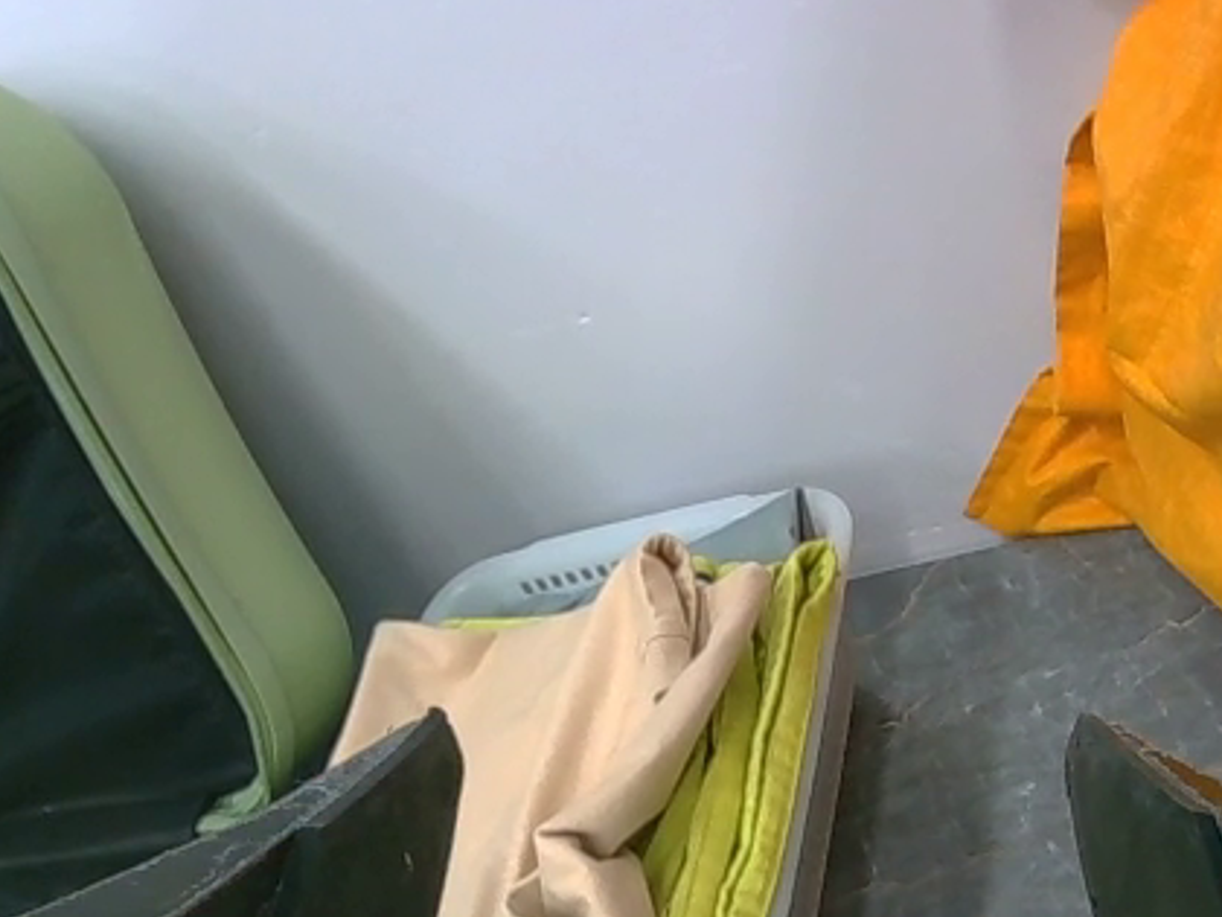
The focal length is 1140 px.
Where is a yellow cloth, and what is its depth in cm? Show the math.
Location: (720, 836)
Edges: (648, 868), (769, 908)
Size in the image = sqrt((769 - 648)^2 + (908 - 868)^2) = 127 px
Real size ≈ 4.7 cm
Depth = focal length * real size / size in the image = 1140 * 4.7 / 127 = 42.2 cm
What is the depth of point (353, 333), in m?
0.62
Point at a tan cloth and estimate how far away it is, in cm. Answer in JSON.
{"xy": [580, 711], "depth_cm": 47.8}
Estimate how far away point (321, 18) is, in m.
0.50
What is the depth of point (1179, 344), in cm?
40.9
